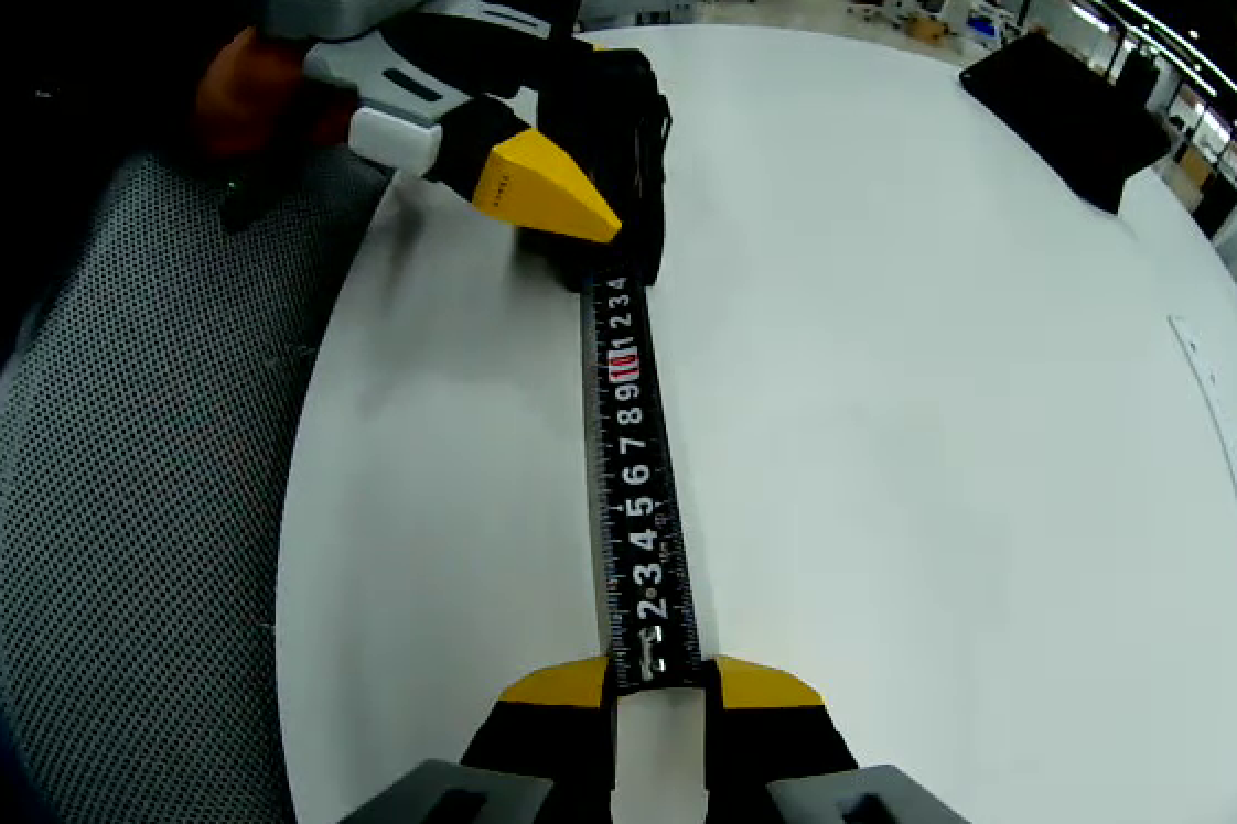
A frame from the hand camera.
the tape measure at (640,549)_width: 0.9 inches
